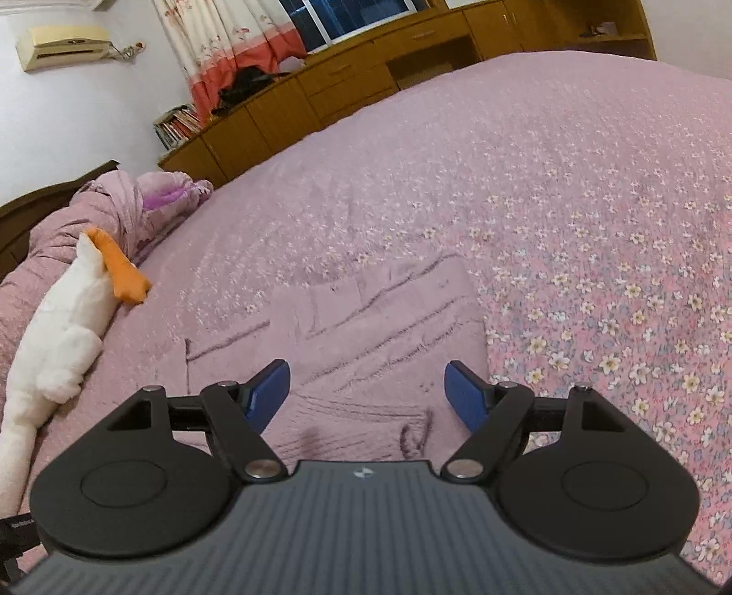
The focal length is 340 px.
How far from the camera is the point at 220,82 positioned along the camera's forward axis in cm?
198.9

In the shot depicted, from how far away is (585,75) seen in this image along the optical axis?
50.0 cm

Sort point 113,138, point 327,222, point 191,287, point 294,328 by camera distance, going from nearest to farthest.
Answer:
point 294,328
point 327,222
point 191,287
point 113,138

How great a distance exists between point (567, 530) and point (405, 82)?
2545mm

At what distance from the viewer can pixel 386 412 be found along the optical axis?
0.181 metres

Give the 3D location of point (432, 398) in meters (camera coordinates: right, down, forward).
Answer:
(0.035, 0.060, 0.172)

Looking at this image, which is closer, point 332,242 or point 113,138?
point 332,242

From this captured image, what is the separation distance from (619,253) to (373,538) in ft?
0.786

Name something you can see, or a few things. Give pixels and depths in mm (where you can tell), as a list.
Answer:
- bundled quilt (114, 206): 948 mm
- goose (68, 330)

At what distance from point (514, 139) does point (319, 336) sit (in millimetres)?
362

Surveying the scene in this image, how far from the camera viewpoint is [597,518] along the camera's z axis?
0.115 feet

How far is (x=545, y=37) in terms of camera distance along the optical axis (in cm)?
156.6

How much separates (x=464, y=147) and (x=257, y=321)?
1.206ft

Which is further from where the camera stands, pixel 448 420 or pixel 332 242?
pixel 332 242

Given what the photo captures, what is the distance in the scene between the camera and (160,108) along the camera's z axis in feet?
7.168

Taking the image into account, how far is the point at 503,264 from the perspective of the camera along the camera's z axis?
9.47 inches

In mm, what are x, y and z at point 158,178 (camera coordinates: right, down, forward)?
(-945, -485, 1278)

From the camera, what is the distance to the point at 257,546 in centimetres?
3.6
